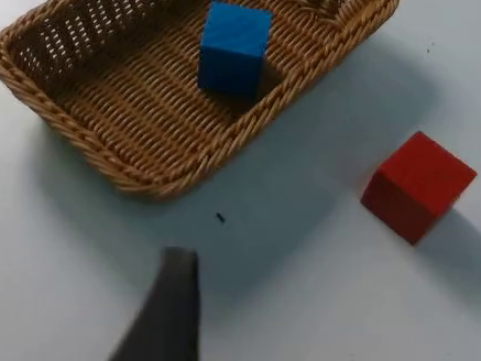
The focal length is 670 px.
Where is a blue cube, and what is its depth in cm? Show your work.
Pixel: (234, 36)
Endpoints: (224, 93), (241, 7)
Apparent size = √((241 - 224)² + (93 - 7)²) = 88 px
Actual size ≈ 7.0 cm
Depth = focal length · actual size / apparent size = 670 · 7.0 / 88 = 53.3 cm
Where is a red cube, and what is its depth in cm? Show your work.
Pixel: (416, 185)
Endpoints: (386, 223), (444, 150)
Apparent size = √((444 - 386)² + (223 - 150)²) = 93 px
Actual size ≈ 6.6 cm
Depth = focal length · actual size / apparent size = 670 · 6.6 / 93 = 47.5 cm
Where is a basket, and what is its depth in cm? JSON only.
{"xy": [100, 58], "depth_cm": 57.1}
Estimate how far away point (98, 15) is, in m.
0.56
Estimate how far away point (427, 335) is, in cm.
44.7
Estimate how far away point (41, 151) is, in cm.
52.8
